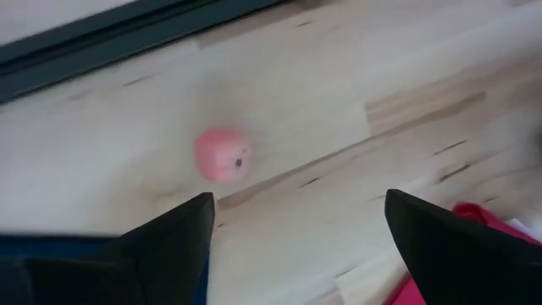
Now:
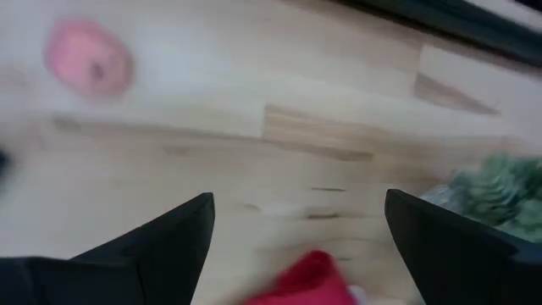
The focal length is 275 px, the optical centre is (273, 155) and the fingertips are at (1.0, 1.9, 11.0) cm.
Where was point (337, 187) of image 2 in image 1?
[457, 141]
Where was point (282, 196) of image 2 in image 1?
[411, 172]
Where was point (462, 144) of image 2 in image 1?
out of view
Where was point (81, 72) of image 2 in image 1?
[230, 170]
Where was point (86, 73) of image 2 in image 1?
[233, 168]
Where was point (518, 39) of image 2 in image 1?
out of view
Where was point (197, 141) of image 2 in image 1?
[321, 165]
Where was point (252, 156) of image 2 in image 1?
[370, 153]
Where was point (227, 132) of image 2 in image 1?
[341, 146]
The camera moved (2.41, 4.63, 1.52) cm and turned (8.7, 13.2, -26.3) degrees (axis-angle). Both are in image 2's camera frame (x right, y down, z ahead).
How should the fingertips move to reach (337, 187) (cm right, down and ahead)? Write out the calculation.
Match in image 1: (457, 141)
Lens distortion: small
Corrected for the turn = (457, 141) rotated by (-8.7, -13.2, 26.3) degrees = (361, 243)
Disparity in y = 243 - 187 = 56 px
Pixels from centre = 243 - 155 = 88 px
Depth = (focal length × move down - pixels from centre × move ahead) / disparity = (275 × 4.63 - 88 × 1.52) / 56 = (1273.25 - 133.76) / 56 = 1139.49 / 56 = 20.3 cm
Right of the camera = (x - centre x) × depth / focal length = (337 - 273) × 20.3 / 275 = 4.7 cm
Down from the camera = (y - centre y) × depth / focal length = (187 - 155) × 20.3 / 275 = 2.4 cm
From the fingertips = (right, down, depth) - fingertips = (4.7, 2.4, 20.3) - (1.0, 1.9, 11.0) = (3.7, 0.5, 9.3) cm
Is that point where the fingertips would close? no
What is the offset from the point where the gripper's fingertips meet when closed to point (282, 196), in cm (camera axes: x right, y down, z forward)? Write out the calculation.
Match in image 1: (411, 172)
Lens distortion: small
Corrected for the turn = (411, 172) rotated by (-8.7, -13.2, 26.3) degrees = (315, 254)
Disparity in y = 254 - 196 = 58 px
Pixels from centre = 254 - 155 = 99 px
Depth = (focal length × move down - pixels from centre × move ahead) / disparity = (275 × 4.63 - 99 × 1.52) / 58 = (1273.25 - 150.48) / 58 = 1122.77 / 58 = 19.4 cm
Right of the camera = (x - centre x) × depth / focal length = (282 - 273) × 19.4 / 275 = 0.6 cm
Down from the camera = (y - centre y) × depth / focal length = (196 - 155) × 19.4 / 275 = 2.9 cm
From the fingertips = (right, down, depth) - fingertips = (0.6, 2.9, 19.4) - (1.0, 1.9, 11.0) = (-0.4, 1.0, 8.4) cm
Is that point where the fingertips would close? no
